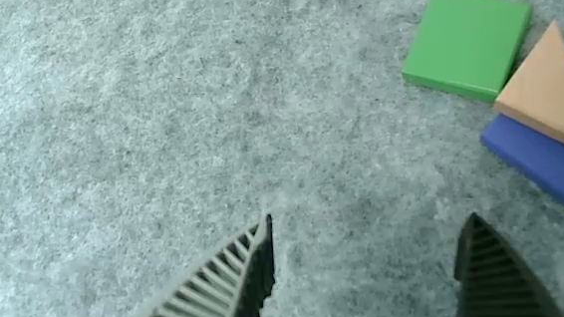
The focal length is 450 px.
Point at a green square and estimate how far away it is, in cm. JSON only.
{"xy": [470, 35], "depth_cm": 16.3}
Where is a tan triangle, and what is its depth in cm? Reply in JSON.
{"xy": [543, 97], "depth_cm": 14.2}
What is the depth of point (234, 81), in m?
0.196
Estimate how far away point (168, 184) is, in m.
0.189
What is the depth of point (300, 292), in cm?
15.7
